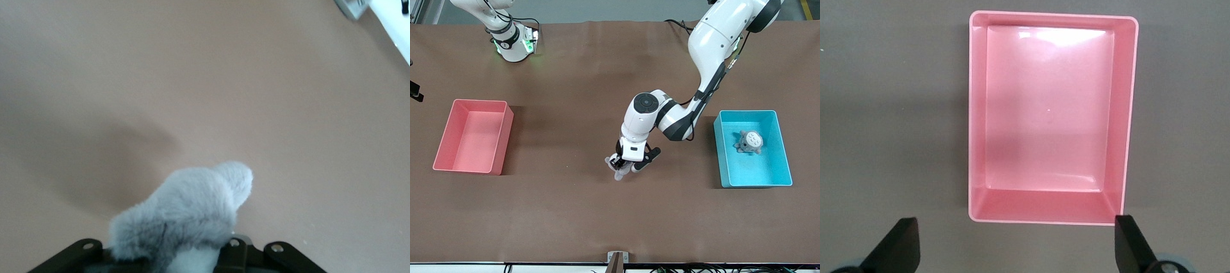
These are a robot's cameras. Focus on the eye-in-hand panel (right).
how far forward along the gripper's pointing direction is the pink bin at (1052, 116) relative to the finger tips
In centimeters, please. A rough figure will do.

around 43 centimeters

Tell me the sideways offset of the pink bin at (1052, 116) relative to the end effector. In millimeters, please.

right: 39 millimeters

